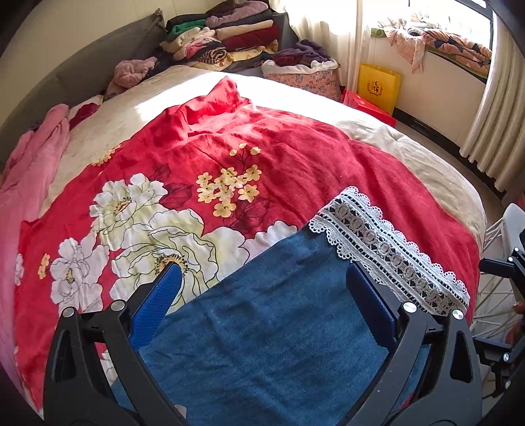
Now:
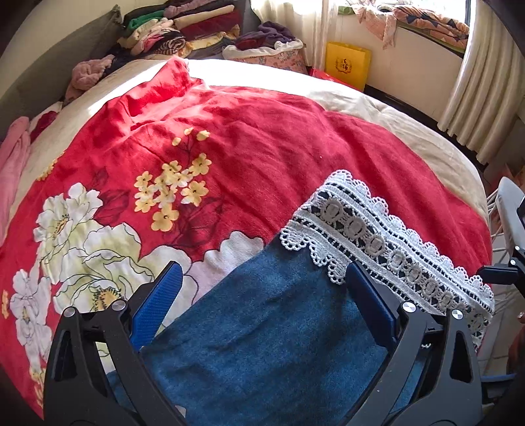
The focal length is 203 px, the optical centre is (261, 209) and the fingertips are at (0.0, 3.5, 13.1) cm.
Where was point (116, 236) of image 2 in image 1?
[182, 217]
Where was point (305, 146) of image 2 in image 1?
[330, 167]
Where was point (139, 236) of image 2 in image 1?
[203, 219]
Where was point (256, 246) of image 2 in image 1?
[291, 231]
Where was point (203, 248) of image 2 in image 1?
[254, 230]
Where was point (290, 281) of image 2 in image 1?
[312, 251]
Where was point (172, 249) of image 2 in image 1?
[230, 230]
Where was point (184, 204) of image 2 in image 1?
[241, 200]
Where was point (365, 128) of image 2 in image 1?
[378, 156]
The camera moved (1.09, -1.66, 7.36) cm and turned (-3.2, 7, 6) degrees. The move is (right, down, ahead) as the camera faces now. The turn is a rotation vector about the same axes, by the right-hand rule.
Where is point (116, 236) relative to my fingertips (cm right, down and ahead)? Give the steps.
Same point in image 1: (182, 217)
Lens distortion: too large to triangulate
Depth by eye ≈ 15.9 cm
Right of the camera ≈ -14.2 cm
Down from the camera ≈ 2.7 cm
Offset = (right, down, depth) − fingertips = (-14.2, 2.7, 15.9) − (0.0, 3.5, 13.1) = (-14.2, -0.8, 2.8) cm
Between the fingers? no
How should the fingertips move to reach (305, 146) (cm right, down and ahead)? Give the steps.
Same point in image 1: (330, 167)
Lens distortion: small
Without the rotation = (330, 167) rotated by (3.2, -7, -6) degrees = (299, 151)
Parallax in x = 299 − 305 = -6 px, too small to triangulate
Depth by eye ≈ 17.8 cm
Right of the camera ≈ 4.0 cm
Down from the camera ≈ -5.8 cm
Offset = (right, down, depth) − fingertips = (4.0, -5.8, 17.8) − (0.0, 3.5, 13.1) = (4.0, -9.3, 4.7) cm
Between the fingers? no
